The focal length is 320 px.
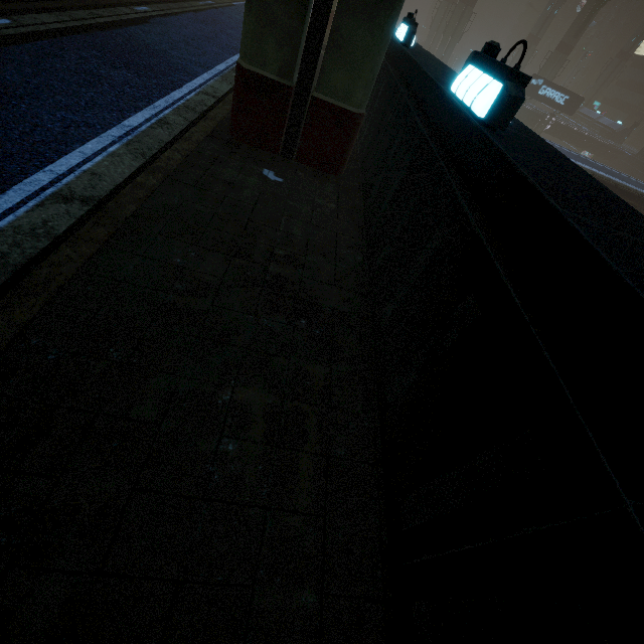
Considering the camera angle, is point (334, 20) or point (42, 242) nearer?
point (42, 242)

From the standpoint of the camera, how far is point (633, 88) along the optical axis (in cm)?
6062

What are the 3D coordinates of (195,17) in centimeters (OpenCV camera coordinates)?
(-465, -1122, 1187)

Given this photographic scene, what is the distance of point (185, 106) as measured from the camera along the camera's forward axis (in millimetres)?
6172

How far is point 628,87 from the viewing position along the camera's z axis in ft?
203

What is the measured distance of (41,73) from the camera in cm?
519

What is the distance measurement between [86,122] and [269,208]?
2915mm

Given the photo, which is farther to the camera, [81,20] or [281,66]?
[81,20]

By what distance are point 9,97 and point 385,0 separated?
17.6 feet

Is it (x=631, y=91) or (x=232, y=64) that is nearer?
(x=232, y=64)

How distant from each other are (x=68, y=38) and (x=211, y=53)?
3876 millimetres

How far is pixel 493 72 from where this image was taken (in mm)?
2814

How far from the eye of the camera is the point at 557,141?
57938 mm

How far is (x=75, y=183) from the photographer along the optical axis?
12.1 feet

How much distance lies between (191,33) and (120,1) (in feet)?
7.26

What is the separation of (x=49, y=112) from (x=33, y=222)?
8.61 ft

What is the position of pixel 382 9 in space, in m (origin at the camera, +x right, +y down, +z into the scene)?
(0.86, -4.40, 4.54)

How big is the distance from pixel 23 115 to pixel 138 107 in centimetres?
175

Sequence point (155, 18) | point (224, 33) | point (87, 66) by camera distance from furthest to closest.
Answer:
point (224, 33)
point (155, 18)
point (87, 66)

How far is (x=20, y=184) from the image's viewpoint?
11.2 feet

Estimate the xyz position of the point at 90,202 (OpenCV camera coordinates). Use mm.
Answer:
(-2597, -1335, 3605)

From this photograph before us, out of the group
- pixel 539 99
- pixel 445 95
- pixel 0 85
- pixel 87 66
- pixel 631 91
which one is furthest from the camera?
pixel 631 91

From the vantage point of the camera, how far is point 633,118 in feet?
194
